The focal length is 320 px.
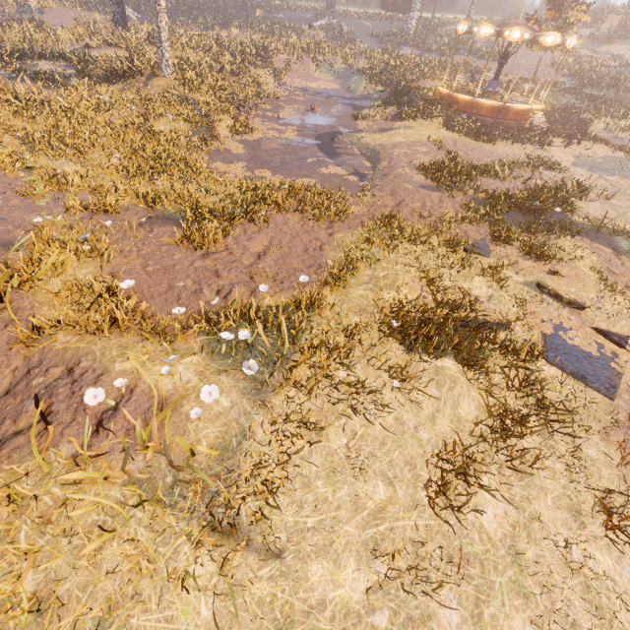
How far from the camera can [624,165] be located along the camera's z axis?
1834 centimetres

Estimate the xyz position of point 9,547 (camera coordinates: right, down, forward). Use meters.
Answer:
(-3.11, 2.37, 3.20)

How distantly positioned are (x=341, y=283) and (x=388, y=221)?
3541mm

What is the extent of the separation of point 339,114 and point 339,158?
955 cm

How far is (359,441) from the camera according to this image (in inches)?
195

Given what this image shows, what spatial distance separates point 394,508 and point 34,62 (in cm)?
3329

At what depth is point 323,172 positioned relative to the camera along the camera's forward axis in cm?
1404

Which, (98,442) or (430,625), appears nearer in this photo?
(430,625)

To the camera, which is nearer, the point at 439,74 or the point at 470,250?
the point at 470,250

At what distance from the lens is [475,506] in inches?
178

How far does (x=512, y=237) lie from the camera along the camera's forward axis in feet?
31.4

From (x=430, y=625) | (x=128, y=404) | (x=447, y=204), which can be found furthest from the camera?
(x=447, y=204)

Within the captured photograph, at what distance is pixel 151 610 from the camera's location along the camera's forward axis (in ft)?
10.8

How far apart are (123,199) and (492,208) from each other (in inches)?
487

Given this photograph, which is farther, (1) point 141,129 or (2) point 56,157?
(1) point 141,129

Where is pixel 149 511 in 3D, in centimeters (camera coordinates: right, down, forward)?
(-196, 231, 371)

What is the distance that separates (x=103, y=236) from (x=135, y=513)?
5.96 m

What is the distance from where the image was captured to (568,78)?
1362 inches

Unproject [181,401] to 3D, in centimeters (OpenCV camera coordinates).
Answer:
(-196, 126, 462)

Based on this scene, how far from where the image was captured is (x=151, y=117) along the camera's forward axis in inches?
609

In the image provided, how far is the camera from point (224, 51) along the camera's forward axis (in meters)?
28.0

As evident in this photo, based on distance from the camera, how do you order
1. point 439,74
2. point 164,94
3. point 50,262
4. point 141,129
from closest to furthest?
point 50,262 < point 141,129 < point 164,94 < point 439,74

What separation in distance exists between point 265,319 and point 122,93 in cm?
2059
